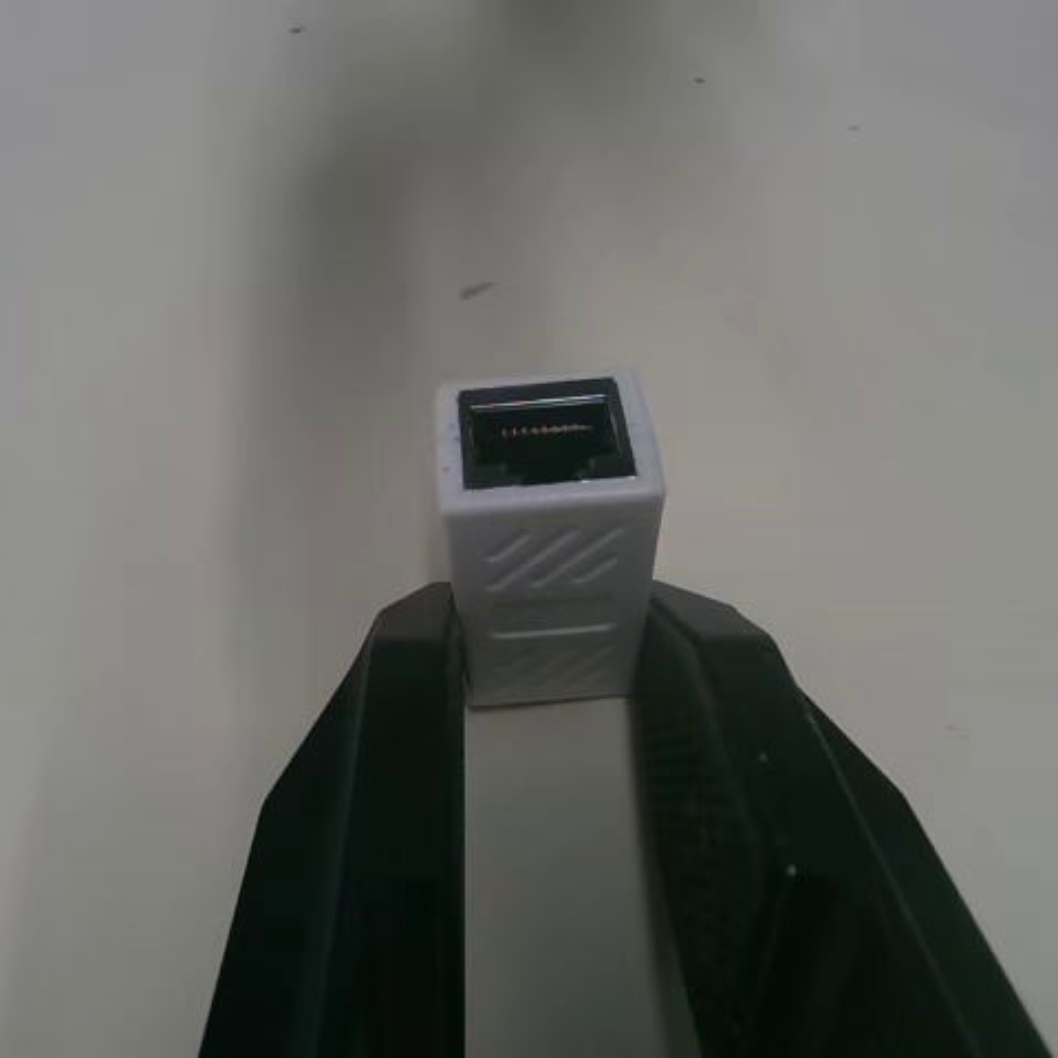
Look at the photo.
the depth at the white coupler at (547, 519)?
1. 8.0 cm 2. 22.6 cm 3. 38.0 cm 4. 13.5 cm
1.
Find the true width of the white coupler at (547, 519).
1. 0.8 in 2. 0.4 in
1.
